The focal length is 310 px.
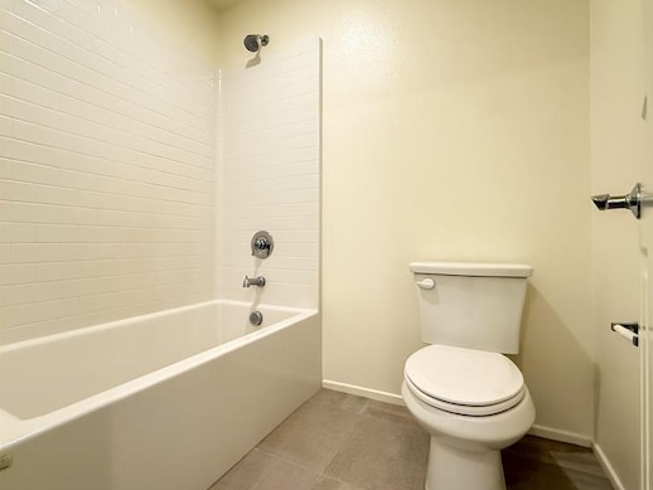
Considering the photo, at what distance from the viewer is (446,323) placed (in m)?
1.34

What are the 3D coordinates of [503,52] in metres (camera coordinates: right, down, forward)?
(0.79, -0.88, 1.42)

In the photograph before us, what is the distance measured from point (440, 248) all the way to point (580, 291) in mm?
561

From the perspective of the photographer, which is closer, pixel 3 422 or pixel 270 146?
pixel 3 422

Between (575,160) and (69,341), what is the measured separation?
228cm

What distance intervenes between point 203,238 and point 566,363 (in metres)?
2.00

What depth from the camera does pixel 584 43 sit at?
4.27 feet

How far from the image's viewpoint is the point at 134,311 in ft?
5.13

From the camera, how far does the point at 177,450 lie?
0.93 m

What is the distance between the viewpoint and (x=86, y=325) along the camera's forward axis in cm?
136

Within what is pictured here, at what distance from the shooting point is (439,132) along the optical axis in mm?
1530

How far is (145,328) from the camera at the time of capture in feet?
5.17

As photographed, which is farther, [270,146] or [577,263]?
[270,146]

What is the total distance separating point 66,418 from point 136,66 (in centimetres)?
165

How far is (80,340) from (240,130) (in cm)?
147

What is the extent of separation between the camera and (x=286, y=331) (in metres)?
1.50

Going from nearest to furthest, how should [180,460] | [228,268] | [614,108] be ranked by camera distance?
[180,460]
[614,108]
[228,268]

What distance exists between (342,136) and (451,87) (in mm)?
585

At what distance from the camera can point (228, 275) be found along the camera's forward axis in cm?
207

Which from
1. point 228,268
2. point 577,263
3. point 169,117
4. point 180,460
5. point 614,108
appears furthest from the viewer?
point 228,268

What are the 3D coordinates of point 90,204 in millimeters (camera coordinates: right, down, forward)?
(-1108, -189, 1365)

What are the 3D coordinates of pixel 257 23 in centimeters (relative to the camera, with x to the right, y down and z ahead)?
(-46, -144, 194)

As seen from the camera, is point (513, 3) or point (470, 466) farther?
point (513, 3)
